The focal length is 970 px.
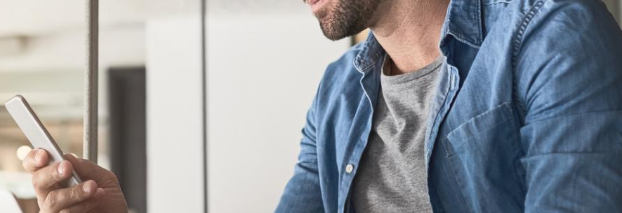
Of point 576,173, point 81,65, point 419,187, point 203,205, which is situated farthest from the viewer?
point 81,65

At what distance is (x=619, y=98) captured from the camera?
119 cm

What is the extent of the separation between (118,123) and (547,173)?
6.08m

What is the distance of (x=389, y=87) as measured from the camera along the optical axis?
1513 mm

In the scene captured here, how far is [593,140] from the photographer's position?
115 centimetres

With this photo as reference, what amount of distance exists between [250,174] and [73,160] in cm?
280

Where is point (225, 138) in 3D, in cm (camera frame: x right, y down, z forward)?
(-34, 13, 386)

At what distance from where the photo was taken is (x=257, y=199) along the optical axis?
381 centimetres

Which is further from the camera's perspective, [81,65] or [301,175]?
[81,65]

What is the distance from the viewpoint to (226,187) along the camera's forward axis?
3.82 metres

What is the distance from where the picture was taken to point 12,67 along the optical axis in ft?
23.9

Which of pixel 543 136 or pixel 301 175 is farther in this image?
pixel 301 175

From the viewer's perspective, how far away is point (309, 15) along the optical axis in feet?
12.3

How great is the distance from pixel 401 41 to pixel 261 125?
236 cm

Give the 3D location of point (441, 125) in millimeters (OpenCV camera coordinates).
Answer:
(173, 25, 1361)

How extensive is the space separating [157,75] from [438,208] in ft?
8.93

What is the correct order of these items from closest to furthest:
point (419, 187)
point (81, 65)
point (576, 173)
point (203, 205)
1. point (576, 173)
2. point (419, 187)
3. point (203, 205)
4. point (81, 65)

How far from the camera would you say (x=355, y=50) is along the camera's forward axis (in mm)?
1573

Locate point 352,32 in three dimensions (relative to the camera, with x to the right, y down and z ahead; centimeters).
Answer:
(6, -11, 145)

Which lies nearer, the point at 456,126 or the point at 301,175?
the point at 456,126

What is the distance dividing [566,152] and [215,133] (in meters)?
2.78

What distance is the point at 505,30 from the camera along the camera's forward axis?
4.26 feet

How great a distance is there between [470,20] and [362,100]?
0.75ft
